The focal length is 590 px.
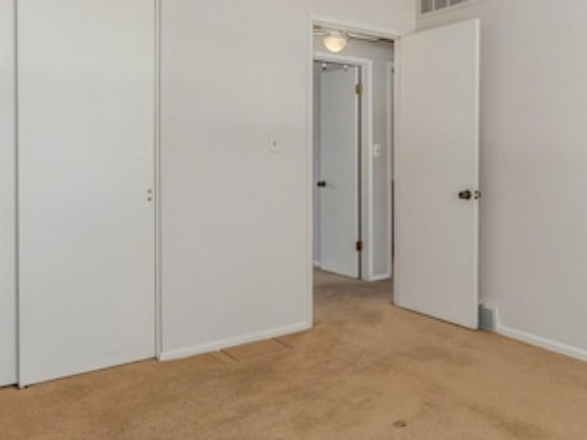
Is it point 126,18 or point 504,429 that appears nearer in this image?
point 504,429

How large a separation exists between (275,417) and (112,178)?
1.57 metres

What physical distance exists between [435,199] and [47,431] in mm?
2531

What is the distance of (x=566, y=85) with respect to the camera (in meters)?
3.14

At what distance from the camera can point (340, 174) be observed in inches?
222

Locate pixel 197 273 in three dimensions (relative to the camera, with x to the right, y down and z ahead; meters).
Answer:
(-0.52, 0.30, 3.71)

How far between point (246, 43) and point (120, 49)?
2.33 ft

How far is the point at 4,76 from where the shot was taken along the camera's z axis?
10.5ft

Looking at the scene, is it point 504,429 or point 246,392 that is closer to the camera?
point 504,429

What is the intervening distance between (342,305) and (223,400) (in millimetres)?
1777

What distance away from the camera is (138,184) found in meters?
3.54

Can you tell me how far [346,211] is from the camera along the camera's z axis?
221 inches

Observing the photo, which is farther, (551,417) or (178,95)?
(178,95)

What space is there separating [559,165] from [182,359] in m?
2.43

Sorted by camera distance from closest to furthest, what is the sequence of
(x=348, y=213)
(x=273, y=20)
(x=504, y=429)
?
(x=504, y=429), (x=273, y=20), (x=348, y=213)

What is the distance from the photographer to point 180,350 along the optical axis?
370cm

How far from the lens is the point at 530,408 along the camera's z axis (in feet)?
8.66

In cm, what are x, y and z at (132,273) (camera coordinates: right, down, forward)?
(-85, 27, 358)

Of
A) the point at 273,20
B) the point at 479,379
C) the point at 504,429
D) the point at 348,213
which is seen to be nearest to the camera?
the point at 504,429

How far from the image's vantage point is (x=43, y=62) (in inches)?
128

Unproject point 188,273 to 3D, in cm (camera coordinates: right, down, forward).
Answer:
(-57, 29, 368)

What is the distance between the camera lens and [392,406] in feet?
9.11

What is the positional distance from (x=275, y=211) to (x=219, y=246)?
1.35ft
